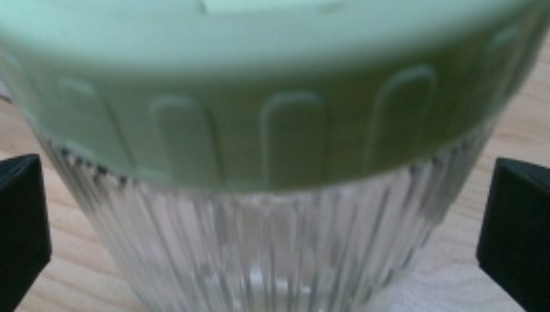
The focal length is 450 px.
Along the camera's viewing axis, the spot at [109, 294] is 6.4 in out.
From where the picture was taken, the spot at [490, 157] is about 7.9 in away.
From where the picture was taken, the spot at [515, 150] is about 8.0 in away.
